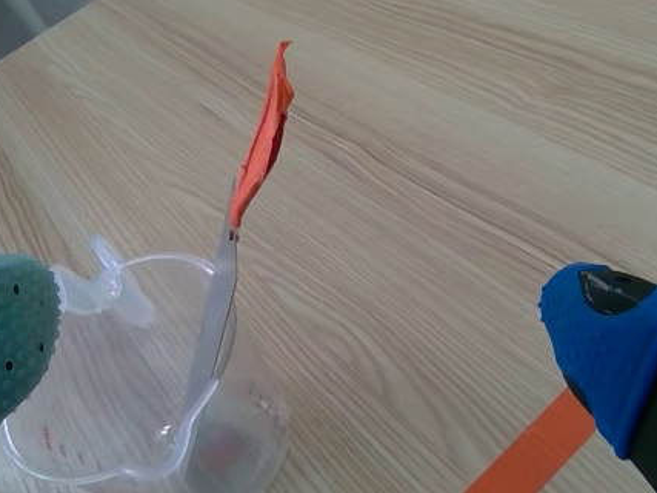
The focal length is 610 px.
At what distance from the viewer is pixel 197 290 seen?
0.24 m

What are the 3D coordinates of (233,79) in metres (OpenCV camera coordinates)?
(-0.076, -0.134, 0.491)

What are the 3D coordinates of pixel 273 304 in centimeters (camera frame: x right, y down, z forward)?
(-3.0, 3.2, 33.2)

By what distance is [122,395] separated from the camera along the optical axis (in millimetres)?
266

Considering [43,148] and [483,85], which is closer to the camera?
[483,85]

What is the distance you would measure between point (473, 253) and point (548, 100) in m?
0.12

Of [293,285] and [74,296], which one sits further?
[293,285]

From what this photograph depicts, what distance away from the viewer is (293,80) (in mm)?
464

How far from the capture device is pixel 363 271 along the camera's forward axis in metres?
0.33

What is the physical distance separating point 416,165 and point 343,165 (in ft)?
0.16

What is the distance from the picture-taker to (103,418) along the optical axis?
0.26 m

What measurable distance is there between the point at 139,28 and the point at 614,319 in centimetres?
60.5

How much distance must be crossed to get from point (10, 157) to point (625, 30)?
19.16 inches

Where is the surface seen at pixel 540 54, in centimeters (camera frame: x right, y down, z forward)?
(14.1, -12.7, 39.6)

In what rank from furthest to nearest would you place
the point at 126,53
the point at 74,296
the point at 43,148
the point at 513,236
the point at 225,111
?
the point at 126,53, the point at 43,148, the point at 225,111, the point at 513,236, the point at 74,296

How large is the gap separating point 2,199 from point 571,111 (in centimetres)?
42.3

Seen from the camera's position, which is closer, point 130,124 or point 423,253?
point 423,253

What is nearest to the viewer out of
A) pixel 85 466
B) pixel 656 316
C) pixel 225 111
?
pixel 656 316

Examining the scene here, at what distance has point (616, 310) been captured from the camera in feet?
0.30

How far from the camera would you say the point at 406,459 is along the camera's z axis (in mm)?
254

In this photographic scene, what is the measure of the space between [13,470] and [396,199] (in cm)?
25.3

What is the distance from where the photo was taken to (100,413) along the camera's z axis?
255mm

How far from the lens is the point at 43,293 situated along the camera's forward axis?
10.5 centimetres
